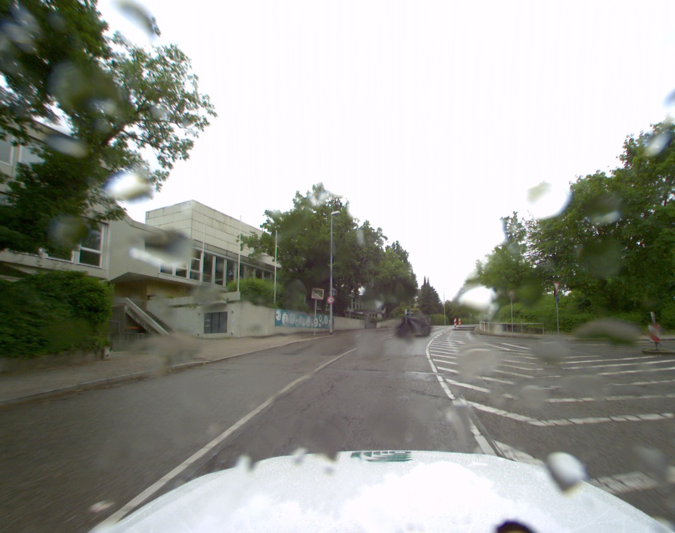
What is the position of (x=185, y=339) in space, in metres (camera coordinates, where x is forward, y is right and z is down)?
(25.62, -9.98, 4.92)

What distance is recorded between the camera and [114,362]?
1219 centimetres

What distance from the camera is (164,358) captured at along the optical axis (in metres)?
13.3

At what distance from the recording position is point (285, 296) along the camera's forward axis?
1266 inches

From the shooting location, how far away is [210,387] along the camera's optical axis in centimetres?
796

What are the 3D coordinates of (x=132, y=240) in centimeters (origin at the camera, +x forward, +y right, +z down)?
(3184, -1601, -182)

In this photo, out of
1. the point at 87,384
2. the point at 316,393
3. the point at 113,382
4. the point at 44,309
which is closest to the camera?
the point at 316,393

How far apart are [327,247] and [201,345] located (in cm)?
1934

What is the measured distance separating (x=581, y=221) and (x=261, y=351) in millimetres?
21447

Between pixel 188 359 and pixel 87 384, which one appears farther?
pixel 188 359

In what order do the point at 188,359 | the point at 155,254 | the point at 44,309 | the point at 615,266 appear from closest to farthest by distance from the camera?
the point at 44,309 < the point at 188,359 < the point at 615,266 < the point at 155,254

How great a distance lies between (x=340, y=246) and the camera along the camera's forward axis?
1378 inches

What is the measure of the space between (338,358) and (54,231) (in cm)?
884

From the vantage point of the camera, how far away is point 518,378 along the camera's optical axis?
7.67 m

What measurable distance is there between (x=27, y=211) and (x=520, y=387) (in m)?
13.5

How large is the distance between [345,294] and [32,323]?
35533 millimetres

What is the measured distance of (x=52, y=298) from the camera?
39.7ft

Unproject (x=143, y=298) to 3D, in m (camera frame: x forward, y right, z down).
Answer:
(33.71, -16.43, 2.88)

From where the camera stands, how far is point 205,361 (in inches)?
508

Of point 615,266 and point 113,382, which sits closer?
point 113,382

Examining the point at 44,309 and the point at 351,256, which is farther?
the point at 351,256

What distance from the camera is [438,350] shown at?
50.2 ft

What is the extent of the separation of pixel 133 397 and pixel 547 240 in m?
36.0
